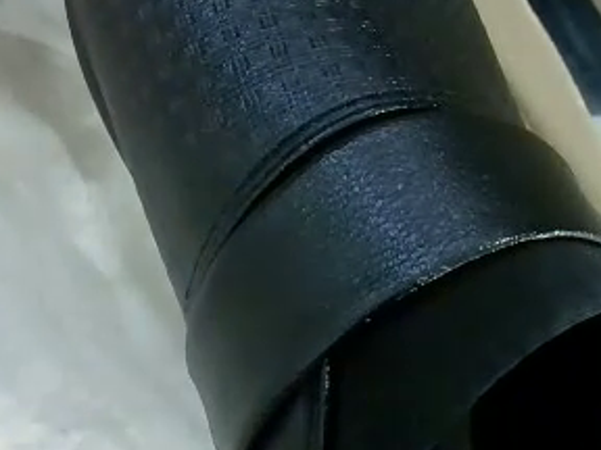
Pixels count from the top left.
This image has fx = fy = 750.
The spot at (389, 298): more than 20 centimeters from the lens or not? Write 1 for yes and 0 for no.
0

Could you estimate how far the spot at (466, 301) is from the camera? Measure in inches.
The camera is 3.6 inches from the spot at (466, 301).

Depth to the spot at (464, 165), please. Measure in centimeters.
Its depth is about 10.1 centimeters.

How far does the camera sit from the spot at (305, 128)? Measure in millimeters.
106 millimeters.

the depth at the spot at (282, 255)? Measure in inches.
It's 3.9 inches away.

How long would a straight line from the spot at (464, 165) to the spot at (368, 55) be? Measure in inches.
I get 0.9 inches.

